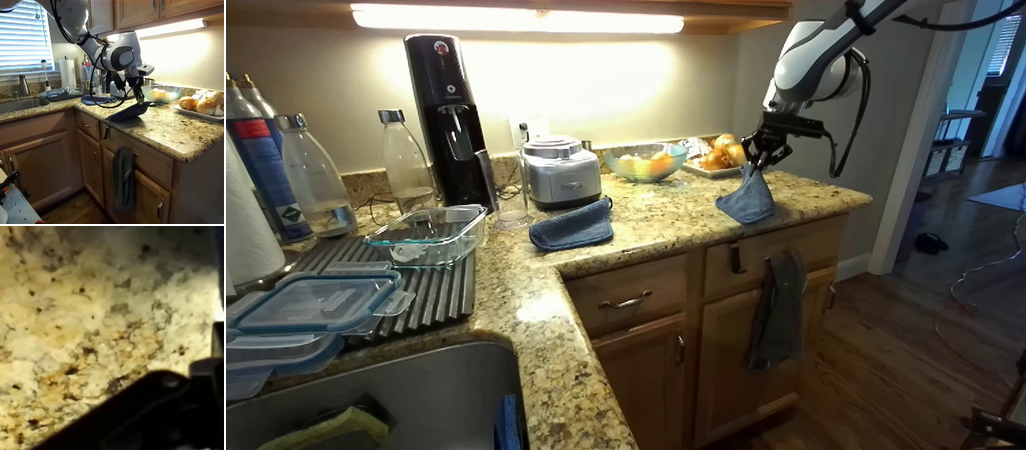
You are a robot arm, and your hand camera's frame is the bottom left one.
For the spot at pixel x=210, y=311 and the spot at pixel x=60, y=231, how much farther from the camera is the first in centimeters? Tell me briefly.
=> Approximately 3.8 cm.
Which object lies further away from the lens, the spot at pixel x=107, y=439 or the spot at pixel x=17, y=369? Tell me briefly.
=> Farther: the spot at pixel x=17, y=369
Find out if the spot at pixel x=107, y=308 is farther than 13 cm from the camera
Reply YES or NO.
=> YES
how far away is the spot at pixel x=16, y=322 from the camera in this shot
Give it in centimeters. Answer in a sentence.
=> It's 24.1 cm away.
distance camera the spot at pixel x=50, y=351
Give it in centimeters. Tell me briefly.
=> Approximately 25.5 cm.
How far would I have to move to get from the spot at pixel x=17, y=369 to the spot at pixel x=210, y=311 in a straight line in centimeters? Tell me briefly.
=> ~11.4 cm
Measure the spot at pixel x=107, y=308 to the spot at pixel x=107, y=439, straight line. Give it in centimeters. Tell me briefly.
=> Approximately 14.8 cm.
